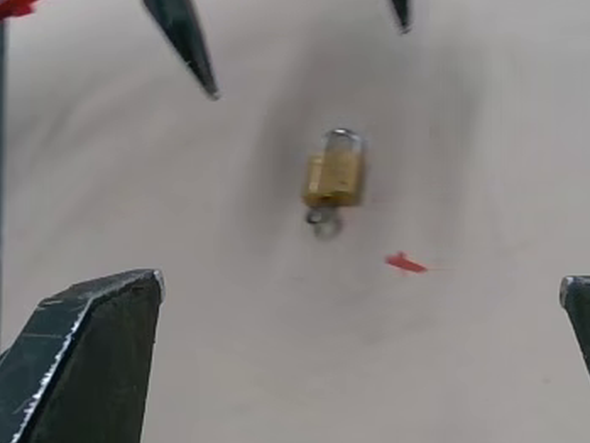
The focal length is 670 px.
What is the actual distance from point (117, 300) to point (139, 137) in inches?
9.82

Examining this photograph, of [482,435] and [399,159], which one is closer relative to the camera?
[482,435]

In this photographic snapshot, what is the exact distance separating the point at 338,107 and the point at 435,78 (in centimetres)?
4.4

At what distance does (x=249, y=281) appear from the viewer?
0.823 ft

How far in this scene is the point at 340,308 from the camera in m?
0.234

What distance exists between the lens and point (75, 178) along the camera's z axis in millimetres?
317

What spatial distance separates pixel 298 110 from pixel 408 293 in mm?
111

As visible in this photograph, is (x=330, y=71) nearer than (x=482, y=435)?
No

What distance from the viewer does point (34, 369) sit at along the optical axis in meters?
0.065

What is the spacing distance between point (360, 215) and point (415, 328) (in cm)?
5.5

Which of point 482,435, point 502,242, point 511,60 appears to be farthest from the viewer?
point 511,60

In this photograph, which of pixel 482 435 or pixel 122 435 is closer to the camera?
pixel 122 435

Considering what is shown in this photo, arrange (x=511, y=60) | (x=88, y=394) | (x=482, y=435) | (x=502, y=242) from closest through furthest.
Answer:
(x=88, y=394), (x=482, y=435), (x=502, y=242), (x=511, y=60)

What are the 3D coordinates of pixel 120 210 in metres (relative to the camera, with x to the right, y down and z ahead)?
(-0.076, -0.005, 0.294)

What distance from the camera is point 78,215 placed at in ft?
0.982

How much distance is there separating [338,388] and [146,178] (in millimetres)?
140

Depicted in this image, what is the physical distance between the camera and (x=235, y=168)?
0.291m

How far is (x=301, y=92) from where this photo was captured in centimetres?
31.0

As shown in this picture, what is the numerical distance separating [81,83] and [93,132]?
0.142 ft

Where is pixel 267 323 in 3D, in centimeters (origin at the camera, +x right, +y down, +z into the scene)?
(-0.9, 3.6, 23.7)

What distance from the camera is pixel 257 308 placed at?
0.243 m

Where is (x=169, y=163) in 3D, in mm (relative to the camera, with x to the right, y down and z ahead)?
(-56, -26, 305)

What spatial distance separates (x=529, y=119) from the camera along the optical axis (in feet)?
0.886
